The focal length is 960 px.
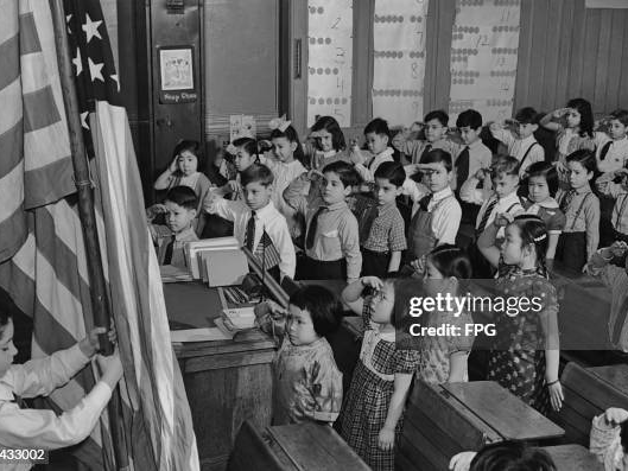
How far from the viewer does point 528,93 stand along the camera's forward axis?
11350 millimetres

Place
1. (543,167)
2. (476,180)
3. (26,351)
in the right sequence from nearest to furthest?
(26,351), (543,167), (476,180)

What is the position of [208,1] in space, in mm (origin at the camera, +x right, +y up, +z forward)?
(-1055, 2336, 9605)

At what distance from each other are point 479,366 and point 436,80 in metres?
5.14

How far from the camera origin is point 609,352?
605 cm

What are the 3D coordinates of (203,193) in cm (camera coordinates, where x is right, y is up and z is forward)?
(-91, 34, 793)

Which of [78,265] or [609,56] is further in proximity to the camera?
[609,56]

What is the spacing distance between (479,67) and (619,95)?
6.36 feet

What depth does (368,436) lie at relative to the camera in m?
4.75

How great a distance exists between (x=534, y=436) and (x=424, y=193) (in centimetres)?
390

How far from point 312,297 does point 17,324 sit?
104 inches

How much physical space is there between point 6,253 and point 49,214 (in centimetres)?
23

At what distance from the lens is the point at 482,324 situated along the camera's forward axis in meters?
6.06

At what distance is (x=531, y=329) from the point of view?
17.0 ft

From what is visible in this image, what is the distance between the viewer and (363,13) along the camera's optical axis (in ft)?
34.2

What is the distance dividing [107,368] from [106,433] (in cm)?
55

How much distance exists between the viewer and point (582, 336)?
6.65 meters

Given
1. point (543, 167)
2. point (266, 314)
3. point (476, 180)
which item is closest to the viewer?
point (266, 314)

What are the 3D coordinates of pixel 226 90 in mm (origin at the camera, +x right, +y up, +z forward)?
(-903, 1489, 9884)

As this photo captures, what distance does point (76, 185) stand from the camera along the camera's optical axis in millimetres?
3503

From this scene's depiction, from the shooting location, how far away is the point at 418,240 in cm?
719

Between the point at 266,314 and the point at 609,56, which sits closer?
the point at 266,314

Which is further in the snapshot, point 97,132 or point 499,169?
point 499,169
